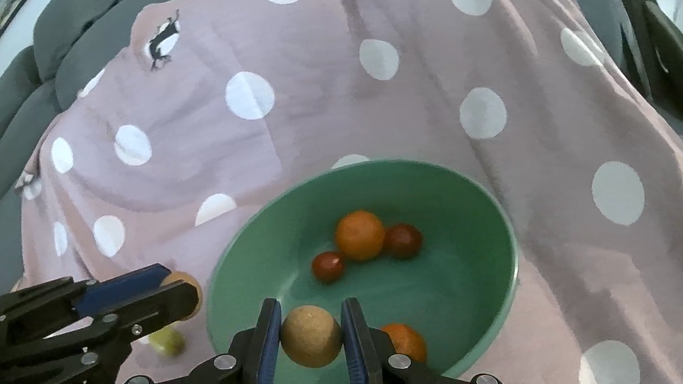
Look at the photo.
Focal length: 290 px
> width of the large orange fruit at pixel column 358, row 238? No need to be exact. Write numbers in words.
forty-three millimetres
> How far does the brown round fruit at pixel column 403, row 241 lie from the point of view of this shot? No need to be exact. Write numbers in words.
two hundred forty-three millimetres
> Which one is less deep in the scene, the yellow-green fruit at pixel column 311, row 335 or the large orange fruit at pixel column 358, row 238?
the yellow-green fruit
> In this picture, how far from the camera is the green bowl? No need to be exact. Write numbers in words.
two hundred two millimetres
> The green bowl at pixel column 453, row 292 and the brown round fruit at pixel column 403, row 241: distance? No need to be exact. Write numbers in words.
sixty-three millimetres
